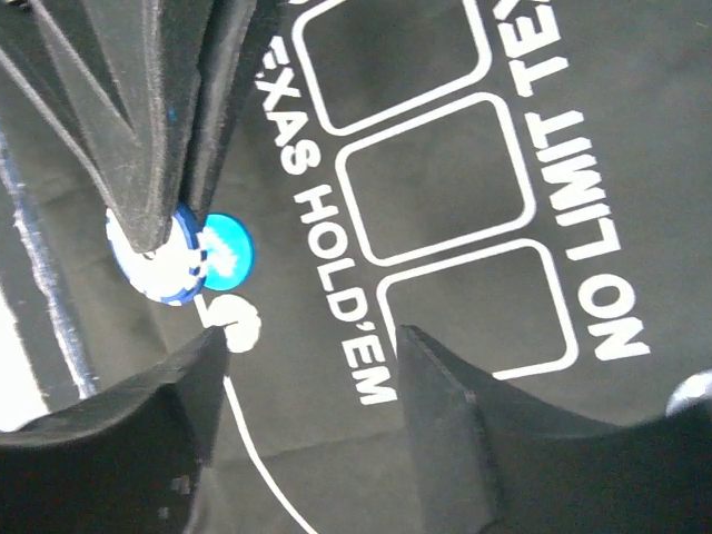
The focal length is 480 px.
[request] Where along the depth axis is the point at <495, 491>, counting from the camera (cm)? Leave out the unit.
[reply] 6.7
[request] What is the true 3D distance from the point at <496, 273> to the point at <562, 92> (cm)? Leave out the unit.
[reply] 9.4
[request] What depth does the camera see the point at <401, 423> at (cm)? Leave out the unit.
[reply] 29.7
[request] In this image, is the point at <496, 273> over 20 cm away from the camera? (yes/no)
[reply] yes
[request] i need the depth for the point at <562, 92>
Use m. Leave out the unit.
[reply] 0.243
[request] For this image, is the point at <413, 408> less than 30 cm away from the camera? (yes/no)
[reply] yes
